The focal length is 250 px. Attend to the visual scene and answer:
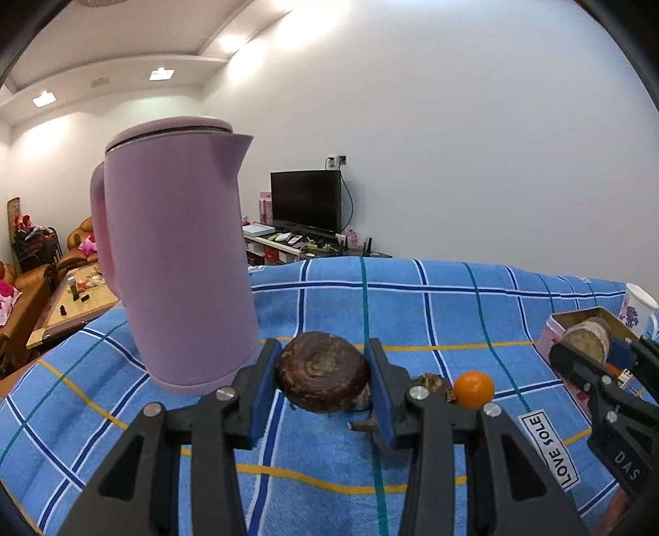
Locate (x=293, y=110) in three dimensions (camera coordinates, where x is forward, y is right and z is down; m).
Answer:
(1.816, -0.251, -1.494)

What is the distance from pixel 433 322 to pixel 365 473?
19.8 cm

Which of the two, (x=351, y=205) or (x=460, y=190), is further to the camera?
(x=351, y=205)

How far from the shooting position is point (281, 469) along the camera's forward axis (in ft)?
0.417

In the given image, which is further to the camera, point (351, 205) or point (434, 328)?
point (351, 205)

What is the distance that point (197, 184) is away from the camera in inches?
5.93

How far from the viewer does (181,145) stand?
131mm

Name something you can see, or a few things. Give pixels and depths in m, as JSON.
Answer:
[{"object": "blue checked cloth", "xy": [433, 314], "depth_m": 0.285}, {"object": "round dark brown fruit", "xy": [322, 378], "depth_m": 0.093}, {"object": "tall lilac kettle", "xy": [182, 256], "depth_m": 0.161}]

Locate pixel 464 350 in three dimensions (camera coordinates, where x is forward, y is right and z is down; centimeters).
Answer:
(24.9, 16.3, 7.8)

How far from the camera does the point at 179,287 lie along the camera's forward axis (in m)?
0.166

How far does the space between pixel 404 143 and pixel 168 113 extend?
3.854 m

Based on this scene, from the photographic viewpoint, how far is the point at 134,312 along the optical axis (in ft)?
0.543

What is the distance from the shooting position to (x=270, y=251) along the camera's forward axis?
6.630 ft

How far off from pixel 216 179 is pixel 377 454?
9.03 inches

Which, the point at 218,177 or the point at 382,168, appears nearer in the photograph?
the point at 218,177

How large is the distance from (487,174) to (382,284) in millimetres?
1194

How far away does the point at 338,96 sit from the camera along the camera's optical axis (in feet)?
4.841

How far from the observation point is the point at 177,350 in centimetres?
17.9
